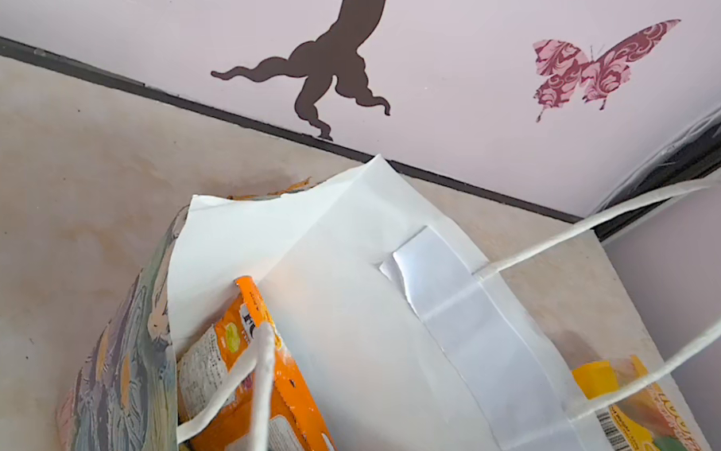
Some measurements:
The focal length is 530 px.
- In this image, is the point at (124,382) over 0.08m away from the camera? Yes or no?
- Yes.
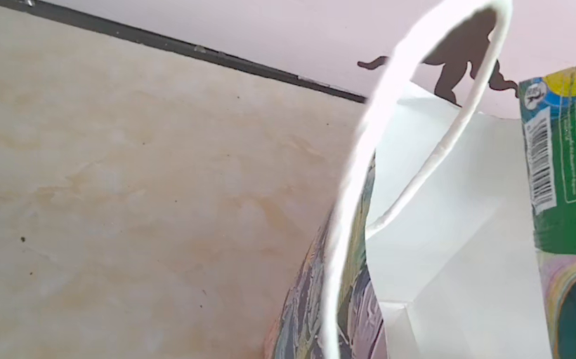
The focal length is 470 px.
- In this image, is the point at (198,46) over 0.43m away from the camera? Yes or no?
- Yes.
